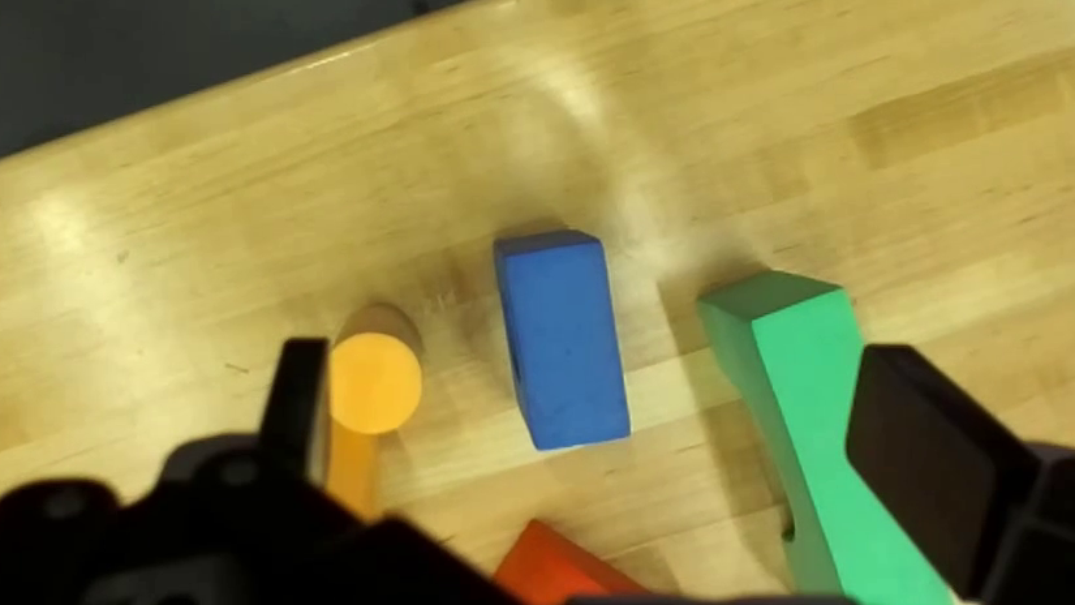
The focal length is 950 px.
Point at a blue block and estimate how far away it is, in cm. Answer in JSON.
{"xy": [549, 266], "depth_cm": 34.8}
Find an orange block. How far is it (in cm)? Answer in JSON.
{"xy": [549, 573], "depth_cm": 40.6}
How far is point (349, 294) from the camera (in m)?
0.426
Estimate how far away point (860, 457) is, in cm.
15.8
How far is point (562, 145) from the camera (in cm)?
41.9
